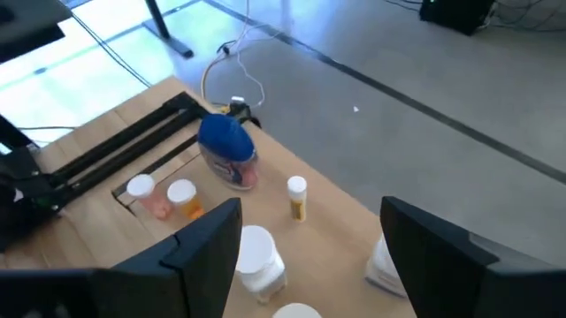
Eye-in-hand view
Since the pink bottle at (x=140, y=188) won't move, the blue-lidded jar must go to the left in the image to meet it.
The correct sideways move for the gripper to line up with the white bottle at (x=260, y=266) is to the left.
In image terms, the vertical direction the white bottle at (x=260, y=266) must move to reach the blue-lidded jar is up.
